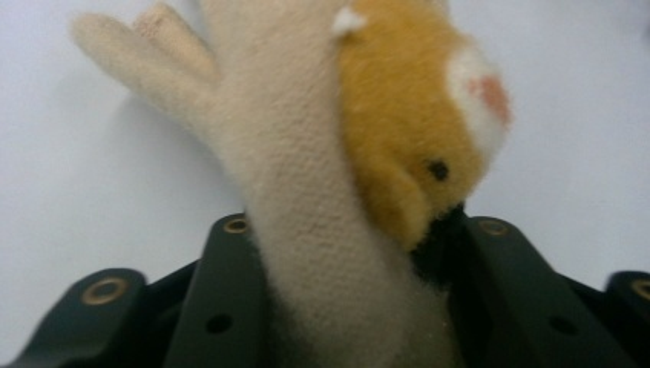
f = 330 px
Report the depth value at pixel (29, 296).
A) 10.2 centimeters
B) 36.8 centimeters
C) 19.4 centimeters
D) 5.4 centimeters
A
